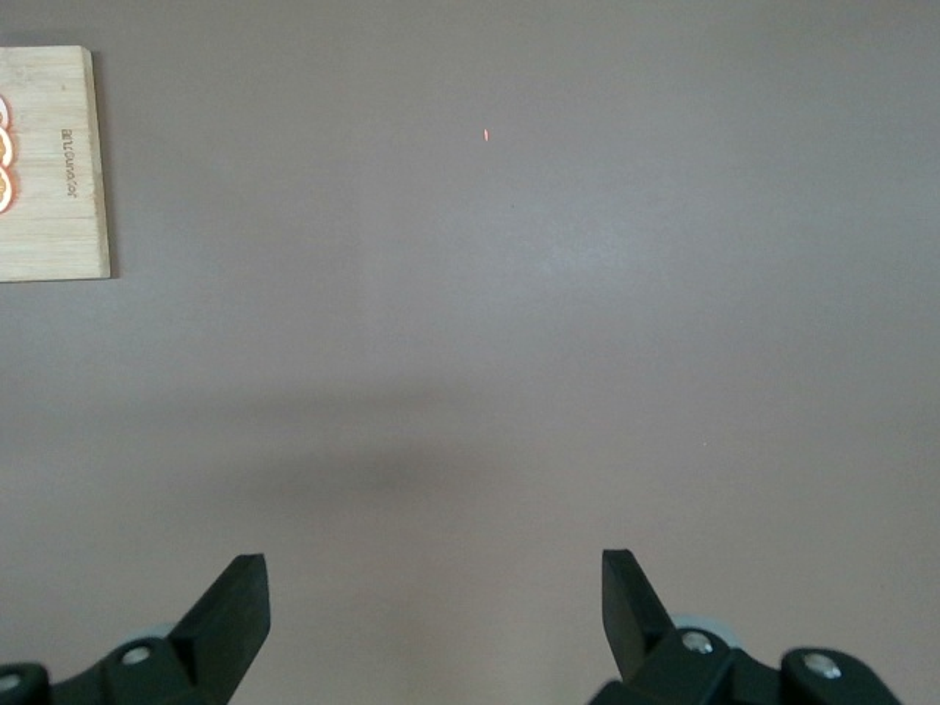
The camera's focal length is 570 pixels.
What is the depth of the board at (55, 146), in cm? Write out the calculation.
Physical size ~ 23.8 cm
Edge pixels: (55, 47), (55, 279)
Size in the image = 279 - 47 = 232 px
Depth = focal length * physical size / size in the image = 570 * 23.8 / 232 = 58.5 cm
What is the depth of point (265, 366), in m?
0.623
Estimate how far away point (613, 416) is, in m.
0.624
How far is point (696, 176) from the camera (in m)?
0.599
